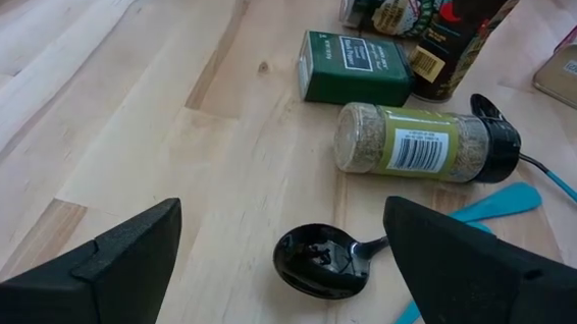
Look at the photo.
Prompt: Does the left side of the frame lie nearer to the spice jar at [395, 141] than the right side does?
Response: No

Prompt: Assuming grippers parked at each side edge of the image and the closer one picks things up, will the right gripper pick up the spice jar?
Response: Yes

